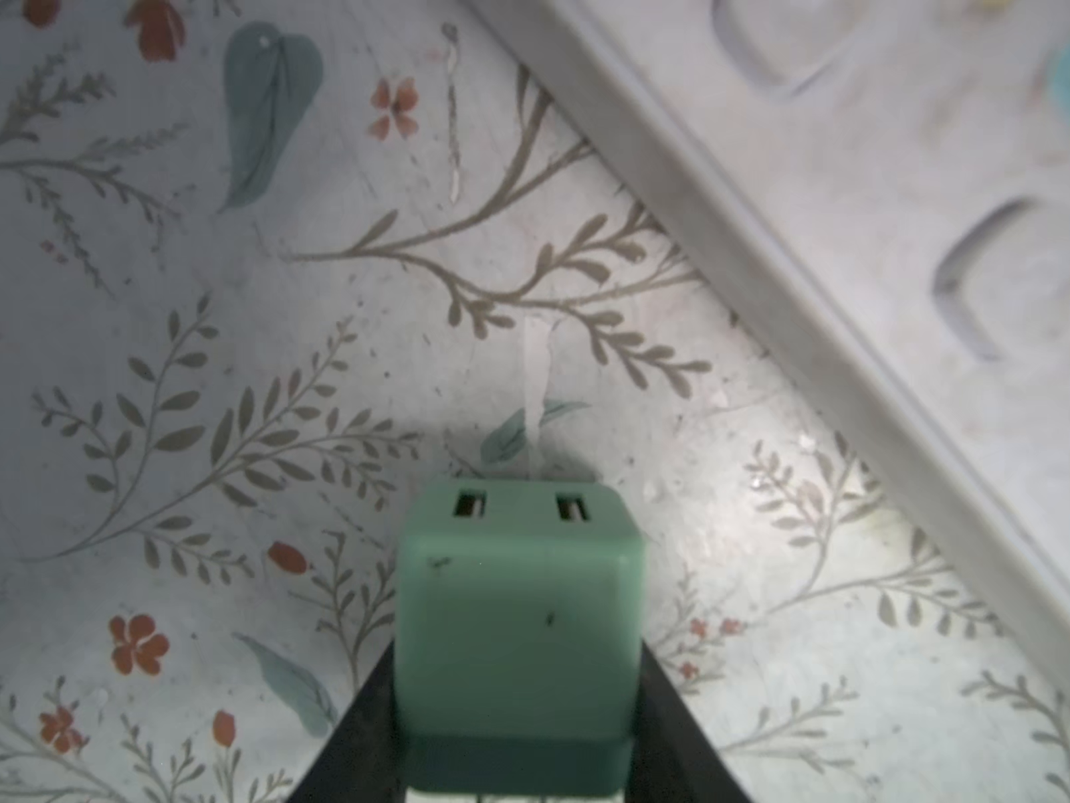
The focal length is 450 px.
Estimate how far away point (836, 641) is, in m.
0.096
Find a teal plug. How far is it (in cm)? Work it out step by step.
Position in the image: (519, 561)
Endpoints: (396, 633), (640, 642)
Span in pixels = sqrt((640 - 396)^2 + (642 - 633)^2) = 244 px
Actual span ≈ 3.8 cm
Distance = focal length * actual span / span in pixels = 450 * 3.8 / 244 = 7.0 cm
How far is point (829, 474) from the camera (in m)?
0.091
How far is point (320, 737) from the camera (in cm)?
11.2
